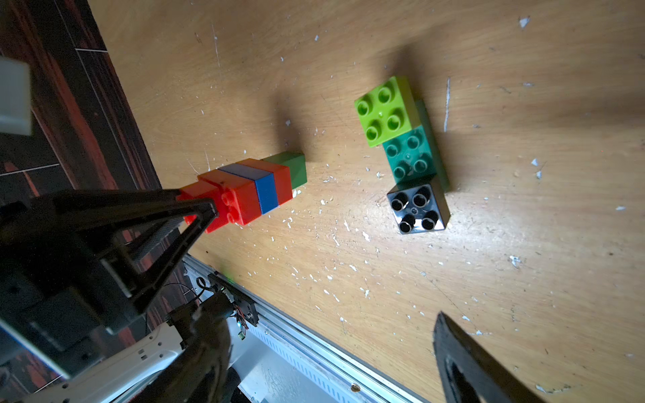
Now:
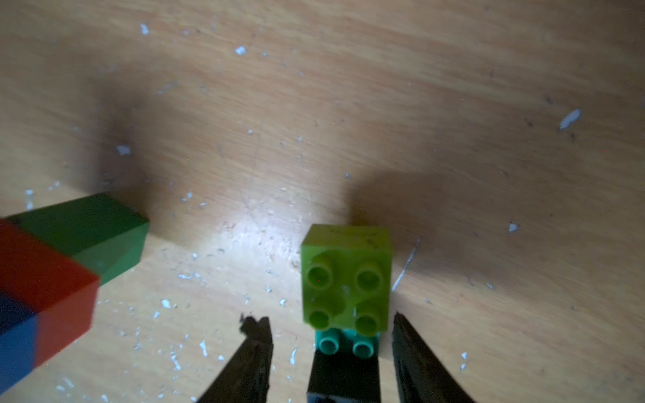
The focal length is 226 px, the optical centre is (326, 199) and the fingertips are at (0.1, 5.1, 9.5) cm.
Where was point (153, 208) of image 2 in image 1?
[304, 147]
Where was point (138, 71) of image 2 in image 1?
[284, 80]
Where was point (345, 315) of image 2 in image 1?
[385, 130]
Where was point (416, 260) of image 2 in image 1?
[452, 98]
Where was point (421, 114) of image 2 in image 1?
out of view
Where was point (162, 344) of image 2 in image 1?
[327, 230]
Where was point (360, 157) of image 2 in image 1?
[389, 50]
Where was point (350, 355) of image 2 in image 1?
[416, 176]
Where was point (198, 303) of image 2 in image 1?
[336, 195]
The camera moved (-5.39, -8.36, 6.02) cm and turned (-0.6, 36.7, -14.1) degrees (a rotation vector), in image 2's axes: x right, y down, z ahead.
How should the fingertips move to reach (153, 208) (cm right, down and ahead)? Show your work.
Same point in image 1: (304, 147)
Lens distortion: small
Corrected for the turn = (304, 147) rotated by (0.6, -36.7, 14.1) degrees = (144, 101)
Shift in y = 101 - 208 = -107 px
Pixels from centre = 101 - 199 = -98 px
Depth = (focal length × move down - pixels from centre × move ahead) / shift = (226 × (-8.36) - (-98) × 6.02) / (-107) = (-1889.36 - (-589.96)) / (-107) = -1299.4 / (-107) = 12.1 cm
Right of the camera = (x - centre x) × depth / focal length = (153 - 326) × 12.1 / 226 = -9.3 cm
Down from the camera = (y - centre y) × depth / focal length = (208 - 199) × 12.1 / 226 = 0.5 cm
From the fingertips = (right, down, depth) - fingertips = (-9.3, 0.5, 12.1) - (0.1, 5.1, 9.5) = (-9.4, -4.6, 2.6) cm
Is that point where the fingertips would close? no
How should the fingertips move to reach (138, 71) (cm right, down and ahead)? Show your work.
Same point in image 1: (284, 80)
Lens distortion: small, but non-square pixels can throw off triangulation
Depth ≈ 10.9 cm
Right of the camera ≈ -9.1 cm
Down from the camera ≈ -5.8 cm
From the fingertips = (right, down, depth) - fingertips = (-9.1, -5.8, 10.9) - (0.1, 5.1, 9.5) = (-9.2, -10.9, 1.4) cm
Is that point where the fingertips would close? no
